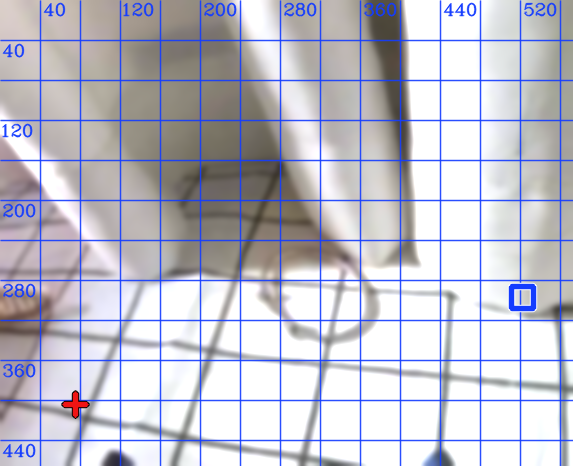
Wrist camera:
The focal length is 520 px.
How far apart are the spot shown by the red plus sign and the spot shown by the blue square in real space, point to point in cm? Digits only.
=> 18.7
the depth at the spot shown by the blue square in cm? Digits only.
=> 18.3
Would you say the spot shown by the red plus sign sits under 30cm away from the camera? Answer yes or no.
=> Yes.
